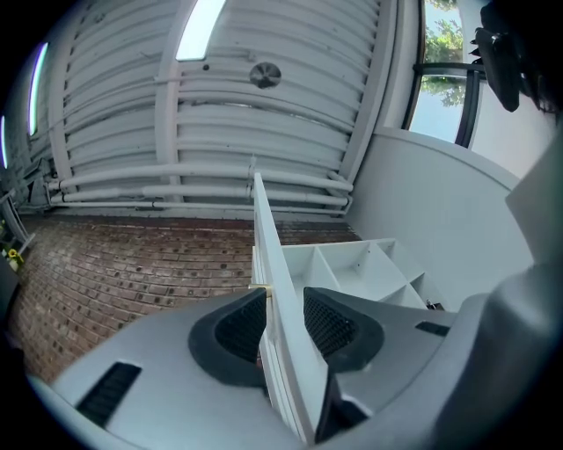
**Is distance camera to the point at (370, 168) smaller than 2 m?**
Yes.

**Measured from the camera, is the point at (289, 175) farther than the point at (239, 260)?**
Yes.

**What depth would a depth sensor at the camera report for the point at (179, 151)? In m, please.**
0.998 m.

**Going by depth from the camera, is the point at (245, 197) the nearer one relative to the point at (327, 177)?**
Yes.

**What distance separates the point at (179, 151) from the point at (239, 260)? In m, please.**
1.194 m.

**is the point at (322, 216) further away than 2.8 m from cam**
No.

